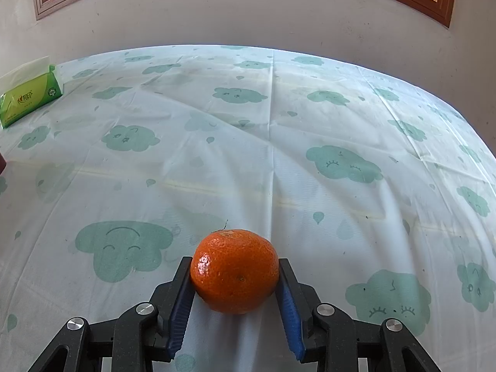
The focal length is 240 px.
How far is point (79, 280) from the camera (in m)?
0.118
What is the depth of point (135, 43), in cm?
63.5
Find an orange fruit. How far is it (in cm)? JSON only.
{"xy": [233, 269], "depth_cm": 9.4}
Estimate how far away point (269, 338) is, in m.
0.103
